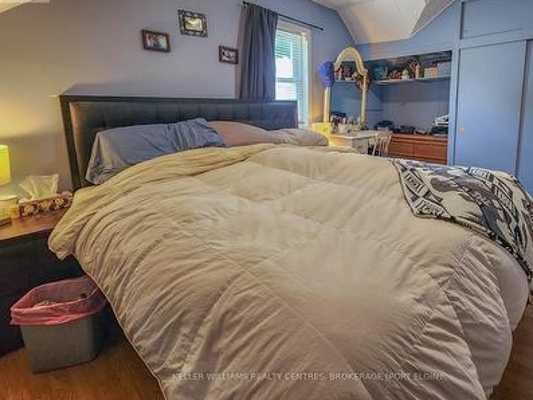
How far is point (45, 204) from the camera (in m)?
1.764
